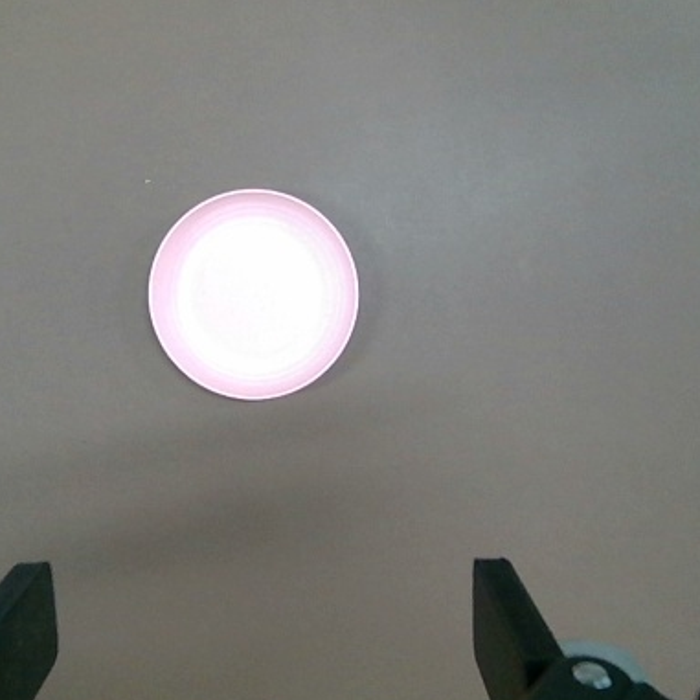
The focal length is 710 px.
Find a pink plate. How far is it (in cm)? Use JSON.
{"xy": [252, 289], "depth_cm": 68.0}
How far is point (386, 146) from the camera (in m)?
0.689
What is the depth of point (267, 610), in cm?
70.6
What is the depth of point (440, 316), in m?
0.694
